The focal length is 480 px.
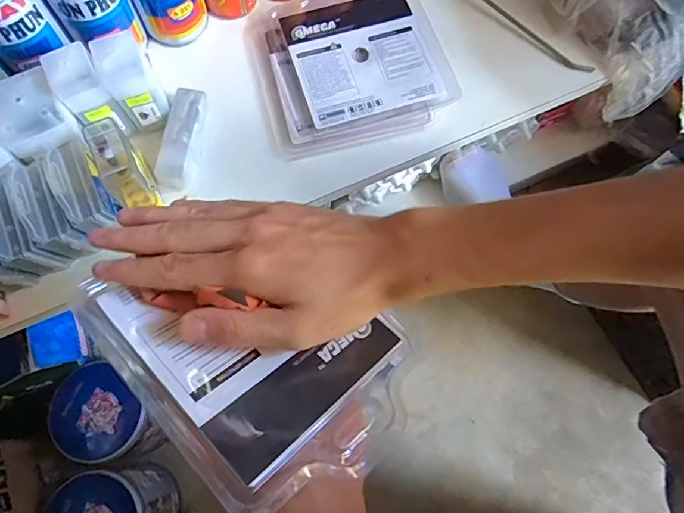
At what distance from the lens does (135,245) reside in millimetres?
260

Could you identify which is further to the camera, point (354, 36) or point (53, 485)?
point (53, 485)

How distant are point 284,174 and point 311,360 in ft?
0.726

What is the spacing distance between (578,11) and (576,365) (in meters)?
0.515

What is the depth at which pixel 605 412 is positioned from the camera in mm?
743

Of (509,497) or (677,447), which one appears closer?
(677,447)

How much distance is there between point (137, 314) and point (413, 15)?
40.5 cm

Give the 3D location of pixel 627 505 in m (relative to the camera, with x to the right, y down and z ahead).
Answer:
(0.388, 0.340, 0.701)

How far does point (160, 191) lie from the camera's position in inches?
16.84

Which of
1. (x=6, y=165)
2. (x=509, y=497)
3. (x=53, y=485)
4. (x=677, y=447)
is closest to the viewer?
(x=6, y=165)

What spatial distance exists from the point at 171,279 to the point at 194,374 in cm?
5.2

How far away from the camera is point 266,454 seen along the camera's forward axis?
0.261 meters

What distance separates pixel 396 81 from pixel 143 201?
26.4 cm

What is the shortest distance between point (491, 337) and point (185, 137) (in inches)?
21.83

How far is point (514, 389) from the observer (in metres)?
0.752

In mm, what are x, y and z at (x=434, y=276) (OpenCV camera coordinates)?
(49, 10, 266)

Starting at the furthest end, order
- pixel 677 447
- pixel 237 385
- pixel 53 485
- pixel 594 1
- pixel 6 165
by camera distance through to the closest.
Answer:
pixel 53 485 → pixel 594 1 → pixel 677 447 → pixel 6 165 → pixel 237 385

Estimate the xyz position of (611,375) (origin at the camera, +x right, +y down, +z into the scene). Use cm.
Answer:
(40.4, 18.0, 76.8)

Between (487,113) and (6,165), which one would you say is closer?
(6,165)

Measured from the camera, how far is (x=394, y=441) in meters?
0.714

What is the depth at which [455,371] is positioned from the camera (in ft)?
2.466

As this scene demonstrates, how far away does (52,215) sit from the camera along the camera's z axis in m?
0.361

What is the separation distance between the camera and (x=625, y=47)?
0.480 meters
